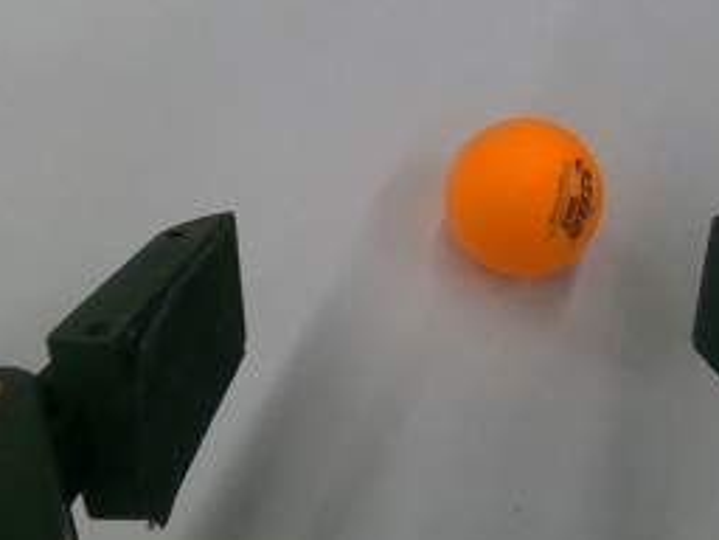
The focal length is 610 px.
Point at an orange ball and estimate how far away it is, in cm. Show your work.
Position in the image: (523, 189)
Opposite edges: (447, 196), (602, 196)
Size in the image = 602 - 447 = 155 px
Actual size: about 3.7 cm
Depth = focal length * actual size / size in the image = 610 * 3.7 / 155 = 14.6 cm
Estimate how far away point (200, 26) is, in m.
0.190
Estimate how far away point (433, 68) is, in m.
0.199
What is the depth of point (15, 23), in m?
0.179
